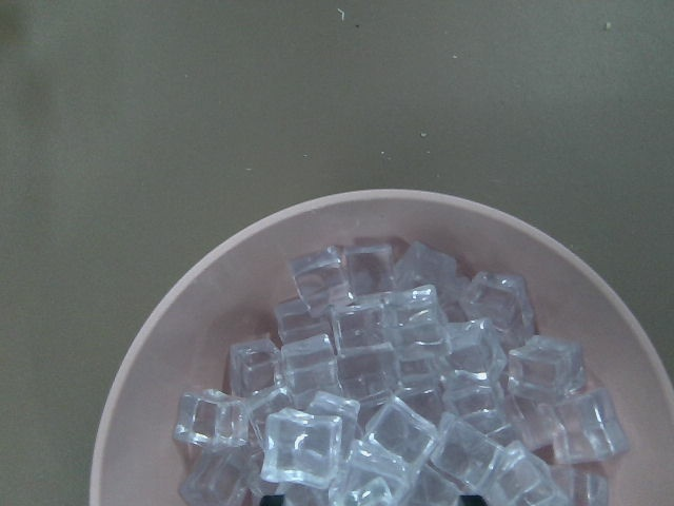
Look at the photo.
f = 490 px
One statement says the ice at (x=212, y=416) is right of the image centre; another says it is left. Which should be accepted, the first or the second? Return JSON.
Answer: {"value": "the second"}
If the ice were shoved to the left across the picture, would it head toward the edge or the middle? Return JSON.
Answer: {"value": "the edge"}
